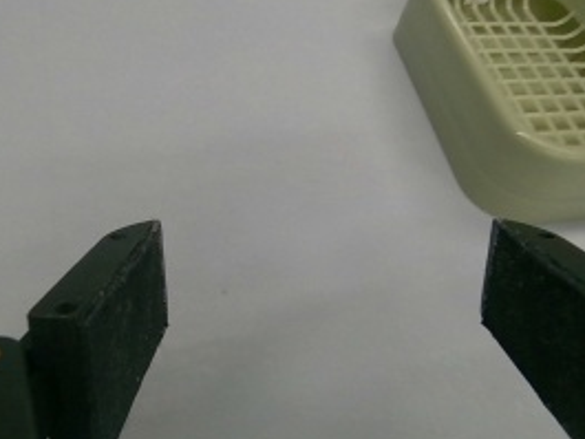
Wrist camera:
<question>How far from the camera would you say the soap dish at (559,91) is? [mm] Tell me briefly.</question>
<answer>The soap dish at (559,91) lies at roughly 198 mm from the camera.</answer>
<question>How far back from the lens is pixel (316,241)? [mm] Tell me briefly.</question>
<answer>Seen from the camera, pixel (316,241) lies at a depth of 159 mm.</answer>
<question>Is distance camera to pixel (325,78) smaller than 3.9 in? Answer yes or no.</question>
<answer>No</answer>
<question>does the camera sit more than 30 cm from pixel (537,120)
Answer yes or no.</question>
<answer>No</answer>
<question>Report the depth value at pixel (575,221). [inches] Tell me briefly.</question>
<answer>Pixel (575,221) has a depth from the camera of 6.9 in.</answer>
